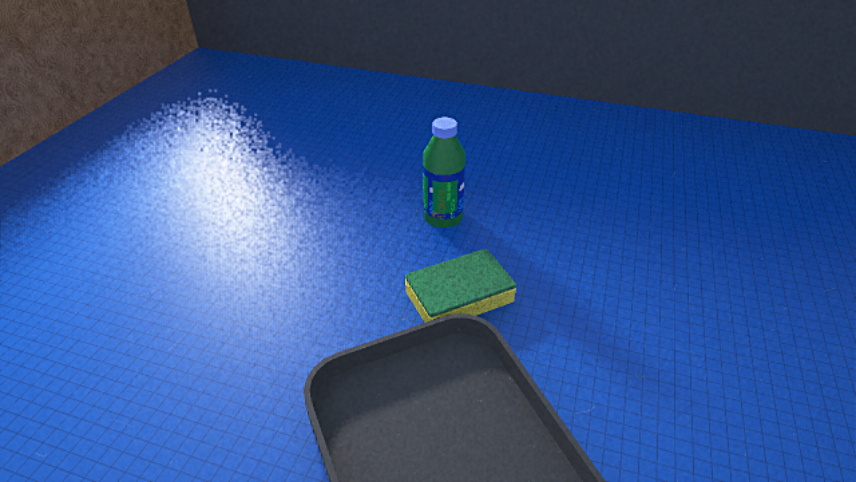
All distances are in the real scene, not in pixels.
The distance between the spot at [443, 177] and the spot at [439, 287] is 154mm.
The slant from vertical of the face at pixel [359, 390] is 90 deg.
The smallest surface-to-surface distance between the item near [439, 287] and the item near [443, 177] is 87mm.
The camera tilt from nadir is 50 deg.
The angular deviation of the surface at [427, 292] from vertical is 89 deg.
